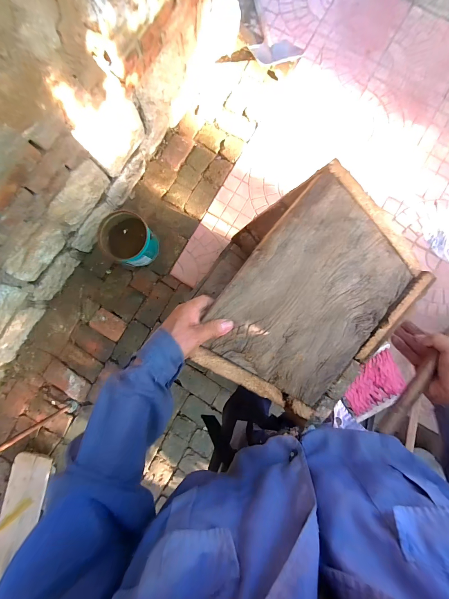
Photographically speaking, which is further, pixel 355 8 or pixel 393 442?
pixel 355 8

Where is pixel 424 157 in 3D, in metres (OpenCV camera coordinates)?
(1.136, -0.808, 1.454)

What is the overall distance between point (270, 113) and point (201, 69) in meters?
0.459

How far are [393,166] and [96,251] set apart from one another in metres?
1.780

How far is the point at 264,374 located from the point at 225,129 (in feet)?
5.058

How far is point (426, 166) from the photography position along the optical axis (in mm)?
1446

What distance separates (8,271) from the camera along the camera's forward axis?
1086 mm

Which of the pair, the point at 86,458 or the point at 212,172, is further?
the point at 212,172

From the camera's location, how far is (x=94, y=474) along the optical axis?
28.9 centimetres

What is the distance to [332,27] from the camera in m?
1.528

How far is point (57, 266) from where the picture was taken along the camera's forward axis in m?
1.330

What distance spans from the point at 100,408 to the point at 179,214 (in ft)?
4.282

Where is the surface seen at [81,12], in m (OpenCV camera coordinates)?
(-0.415, -0.835, 0.743)

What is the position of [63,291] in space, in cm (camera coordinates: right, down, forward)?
(-92.2, -4.8, 146.1)

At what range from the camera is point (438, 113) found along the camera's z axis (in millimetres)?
1457

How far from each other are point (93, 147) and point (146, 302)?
0.745 meters

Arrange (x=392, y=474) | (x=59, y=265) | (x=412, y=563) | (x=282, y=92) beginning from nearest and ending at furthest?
(x=412, y=563)
(x=392, y=474)
(x=59, y=265)
(x=282, y=92)

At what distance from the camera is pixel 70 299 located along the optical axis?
4.749 feet

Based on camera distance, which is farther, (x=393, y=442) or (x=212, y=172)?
(x=212, y=172)

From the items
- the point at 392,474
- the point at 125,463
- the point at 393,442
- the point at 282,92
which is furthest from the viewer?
the point at 282,92

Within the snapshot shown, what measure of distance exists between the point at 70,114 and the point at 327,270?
1050 millimetres

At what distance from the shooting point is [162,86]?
47.01 inches

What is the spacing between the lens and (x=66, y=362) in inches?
55.40
